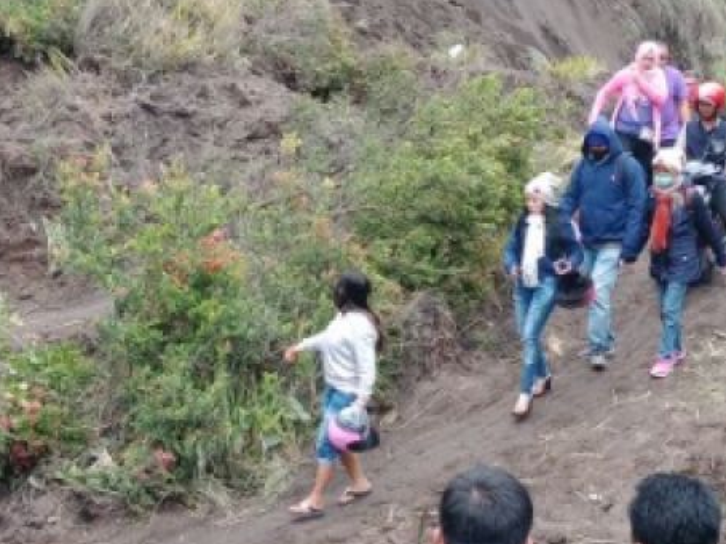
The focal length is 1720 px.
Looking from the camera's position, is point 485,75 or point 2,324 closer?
point 2,324

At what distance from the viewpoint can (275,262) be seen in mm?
10930

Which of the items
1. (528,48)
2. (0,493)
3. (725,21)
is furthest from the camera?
(725,21)

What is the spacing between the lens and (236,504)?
9.52 metres

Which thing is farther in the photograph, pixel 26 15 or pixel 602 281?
pixel 26 15

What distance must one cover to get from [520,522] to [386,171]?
8.21m

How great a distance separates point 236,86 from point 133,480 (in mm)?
4995

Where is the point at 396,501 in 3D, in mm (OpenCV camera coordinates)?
(175, 1168, 8881)

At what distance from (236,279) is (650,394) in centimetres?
251

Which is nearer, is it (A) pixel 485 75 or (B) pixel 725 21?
(A) pixel 485 75

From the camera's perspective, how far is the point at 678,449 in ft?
28.5

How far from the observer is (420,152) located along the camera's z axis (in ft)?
40.0

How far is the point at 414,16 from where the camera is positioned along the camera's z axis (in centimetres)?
1703

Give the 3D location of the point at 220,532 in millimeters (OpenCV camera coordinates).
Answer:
(-731, 1347, 9126)

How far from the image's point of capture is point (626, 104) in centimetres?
1111

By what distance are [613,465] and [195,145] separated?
533cm

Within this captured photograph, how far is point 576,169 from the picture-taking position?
994 centimetres

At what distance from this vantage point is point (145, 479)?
9615 mm

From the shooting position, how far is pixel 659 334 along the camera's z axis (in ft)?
36.9

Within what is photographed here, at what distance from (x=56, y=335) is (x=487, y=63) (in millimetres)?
6908

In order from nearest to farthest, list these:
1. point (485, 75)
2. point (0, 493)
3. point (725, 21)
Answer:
point (0, 493) → point (485, 75) → point (725, 21)

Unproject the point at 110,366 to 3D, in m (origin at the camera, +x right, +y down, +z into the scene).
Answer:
(-1.44, 0.54, 10.07)

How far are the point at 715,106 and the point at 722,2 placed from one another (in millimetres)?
12447
